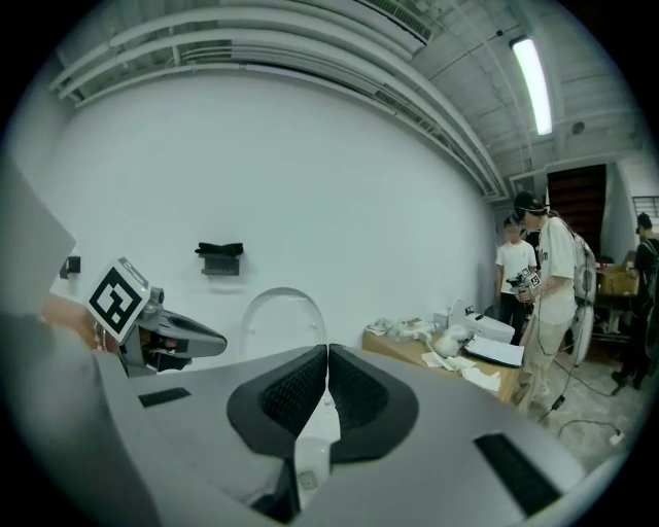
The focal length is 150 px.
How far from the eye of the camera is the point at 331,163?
886 mm

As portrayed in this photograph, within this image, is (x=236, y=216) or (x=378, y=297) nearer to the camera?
(x=236, y=216)

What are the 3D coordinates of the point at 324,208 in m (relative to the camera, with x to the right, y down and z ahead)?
(-0.033, -0.337, 0.869)

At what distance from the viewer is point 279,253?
771mm

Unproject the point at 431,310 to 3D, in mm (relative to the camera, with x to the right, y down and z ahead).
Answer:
(940, 410, 1265)

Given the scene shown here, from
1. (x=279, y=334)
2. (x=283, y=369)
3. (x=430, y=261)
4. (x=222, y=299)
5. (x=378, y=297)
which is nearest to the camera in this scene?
(x=283, y=369)

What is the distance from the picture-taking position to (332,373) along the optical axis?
0.10 meters

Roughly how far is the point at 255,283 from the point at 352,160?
1.00 m

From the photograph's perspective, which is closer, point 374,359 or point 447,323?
point 374,359

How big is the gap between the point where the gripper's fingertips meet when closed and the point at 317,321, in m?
0.58

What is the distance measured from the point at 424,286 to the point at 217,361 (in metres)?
1.55

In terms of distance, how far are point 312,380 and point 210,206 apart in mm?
883

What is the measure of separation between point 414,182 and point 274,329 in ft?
5.05

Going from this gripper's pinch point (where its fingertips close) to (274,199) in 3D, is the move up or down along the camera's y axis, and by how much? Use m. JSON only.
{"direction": "up", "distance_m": 0.409}

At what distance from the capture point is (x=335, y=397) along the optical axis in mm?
94

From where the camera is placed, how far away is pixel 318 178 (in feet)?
2.81

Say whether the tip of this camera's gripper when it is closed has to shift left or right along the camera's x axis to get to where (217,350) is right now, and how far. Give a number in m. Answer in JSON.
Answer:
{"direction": "left", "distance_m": 0.151}

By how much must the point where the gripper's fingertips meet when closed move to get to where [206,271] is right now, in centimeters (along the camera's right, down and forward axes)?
(-54.0, -3.1, 47.1)

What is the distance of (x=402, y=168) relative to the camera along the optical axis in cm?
114.4

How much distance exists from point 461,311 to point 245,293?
164.8 centimetres

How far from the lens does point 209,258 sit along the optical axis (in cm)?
59.2

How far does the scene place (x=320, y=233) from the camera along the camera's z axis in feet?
2.81

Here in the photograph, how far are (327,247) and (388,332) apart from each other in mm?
652

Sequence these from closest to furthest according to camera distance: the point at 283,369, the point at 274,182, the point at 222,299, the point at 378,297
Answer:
the point at 283,369, the point at 222,299, the point at 274,182, the point at 378,297

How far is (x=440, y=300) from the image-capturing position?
1.32 meters

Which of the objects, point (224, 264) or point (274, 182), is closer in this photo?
point (224, 264)

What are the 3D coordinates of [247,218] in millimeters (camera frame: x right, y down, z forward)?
(-416, -239, 708)
